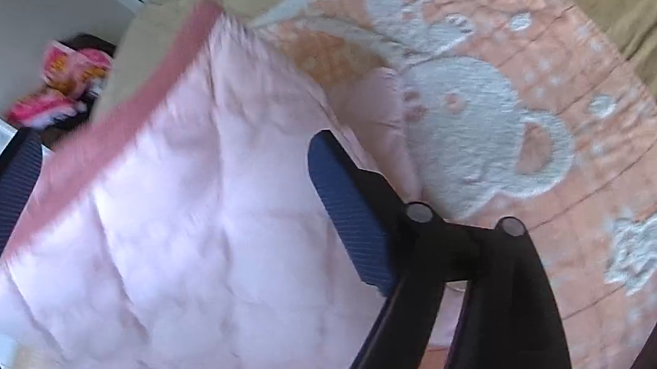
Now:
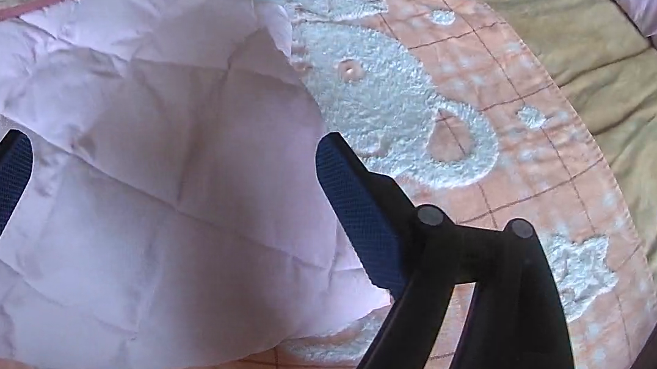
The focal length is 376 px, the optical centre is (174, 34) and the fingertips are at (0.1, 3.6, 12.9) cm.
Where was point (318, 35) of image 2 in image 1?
[424, 76]
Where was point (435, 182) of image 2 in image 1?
[521, 194]
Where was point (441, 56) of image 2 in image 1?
[523, 66]
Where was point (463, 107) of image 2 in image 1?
[544, 114]
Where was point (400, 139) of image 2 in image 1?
[496, 162]
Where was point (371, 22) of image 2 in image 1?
[463, 48]
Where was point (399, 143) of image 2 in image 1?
[494, 165]
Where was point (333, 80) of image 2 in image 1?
[441, 117]
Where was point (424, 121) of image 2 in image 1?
[513, 139]
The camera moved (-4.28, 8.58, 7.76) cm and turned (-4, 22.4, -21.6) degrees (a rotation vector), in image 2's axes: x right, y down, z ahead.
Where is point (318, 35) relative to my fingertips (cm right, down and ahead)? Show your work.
In image 1: (424, 76)
Lens distortion: too large to triangulate
Depth ≈ 33.2 cm
Right of the camera ≈ 13.4 cm
Down from the camera ≈ 0.1 cm
From the fingertips = (right, down, depth) - fingertips = (13.4, 0.1, 33.2) - (0.1, 3.6, 12.9) = (13.3, -3.5, 20.3) cm
If I closed now, would that point be between the fingertips? no
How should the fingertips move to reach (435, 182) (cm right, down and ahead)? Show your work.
In image 1: (521, 194)
Lens distortion: too large to triangulate
Depth ≈ 17.8 cm
Right of the camera ≈ 16.2 cm
Down from the camera ≈ 9.2 cm
From the fingertips = (right, down, depth) - fingertips = (16.2, 9.2, 17.8) - (0.1, 3.6, 12.9) = (16.1, 5.6, 4.9) cm
If I closed now, would that point be between the fingertips? no
